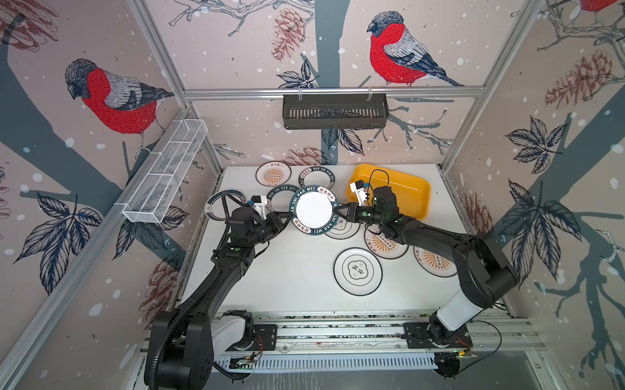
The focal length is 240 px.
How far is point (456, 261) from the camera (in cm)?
48.4
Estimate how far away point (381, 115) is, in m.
0.939
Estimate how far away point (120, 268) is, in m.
0.670
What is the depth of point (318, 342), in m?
0.740
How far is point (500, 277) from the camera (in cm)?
47.2
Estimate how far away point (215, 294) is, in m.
0.486
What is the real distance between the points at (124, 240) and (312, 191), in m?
0.582
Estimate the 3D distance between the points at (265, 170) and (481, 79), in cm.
101.2
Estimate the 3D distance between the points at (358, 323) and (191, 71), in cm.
108.6
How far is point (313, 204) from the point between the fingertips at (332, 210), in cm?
7.2
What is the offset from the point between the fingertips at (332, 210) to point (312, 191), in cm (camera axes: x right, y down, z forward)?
-7.4, -6.8, 0.7
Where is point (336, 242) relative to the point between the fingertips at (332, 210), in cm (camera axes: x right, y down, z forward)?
2.2, 14.1, 10.7
